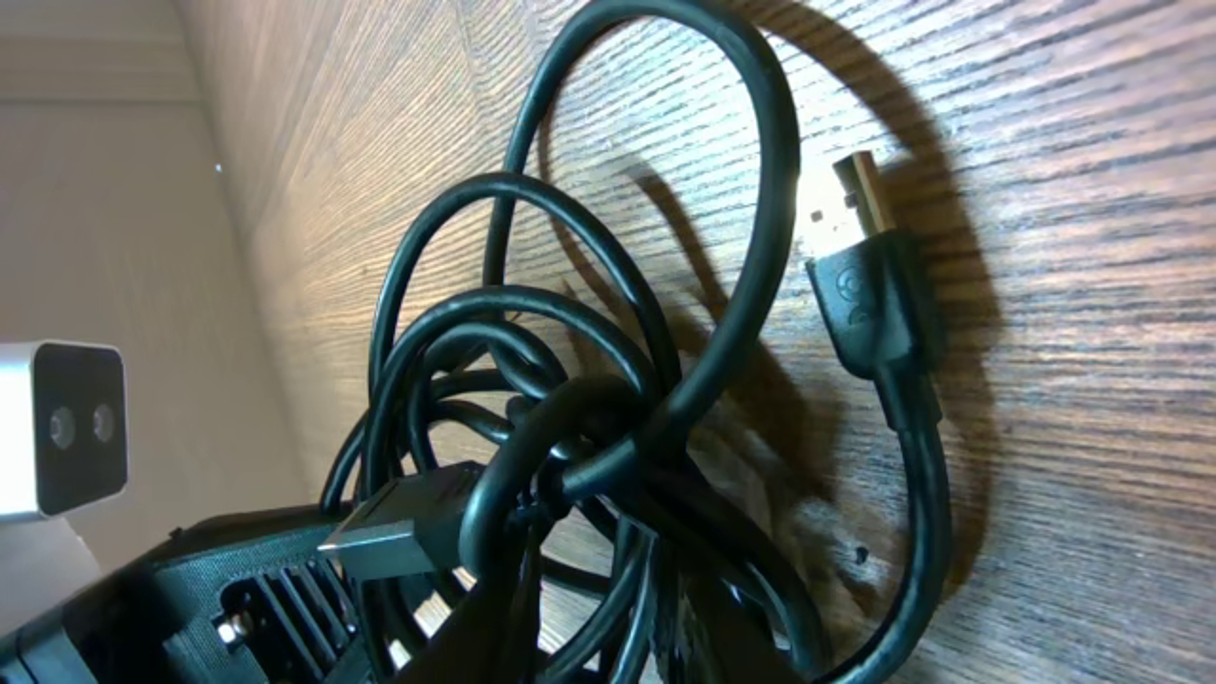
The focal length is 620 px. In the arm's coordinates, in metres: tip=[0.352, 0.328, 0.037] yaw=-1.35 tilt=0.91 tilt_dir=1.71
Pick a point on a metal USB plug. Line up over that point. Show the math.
Metal USB plug: pixel (859, 196)
Spot straight below the gripper: (703, 511)
Error right in the picture ≈ 0.013 m
Error up in the picture ≈ 0.054 m
Picture right, in the arm's axes = (cos(yaw), sin(yaw)) = (cos(-1.35), sin(-1.35)) = (0.219, -0.976)
Picture up, in the arm's axes = (-sin(yaw), cos(yaw)) = (0.976, 0.219)
Move = error right × picture right + error up × picture up = 0.013 × (0.219, -0.976) + 0.054 × (0.976, 0.219) = (0.056, -0.001) m
New position = tip + move = (0.352, 0.328) + (0.056, -0.001) = (0.408, 0.327) m
Length of the move = √(0.056² + (-0.001)²) = 0.056 m
Already lined up (within 0.02 m)? 0.056 ≥ 0.02, so no
